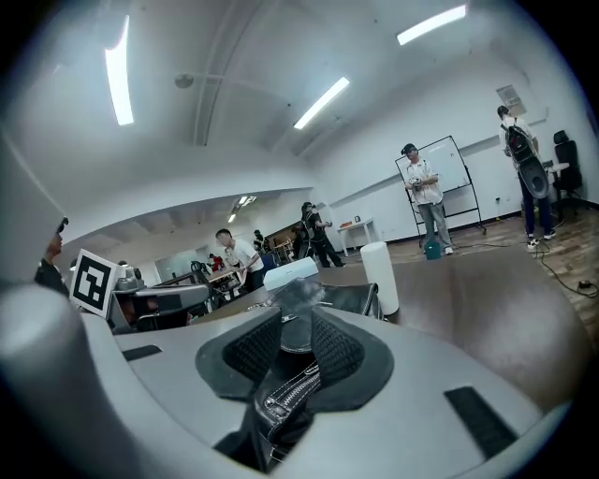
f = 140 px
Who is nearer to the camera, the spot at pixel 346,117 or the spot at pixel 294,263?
The spot at pixel 294,263.
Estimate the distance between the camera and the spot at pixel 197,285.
0.16 metres.
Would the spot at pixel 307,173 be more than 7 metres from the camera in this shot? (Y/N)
N.
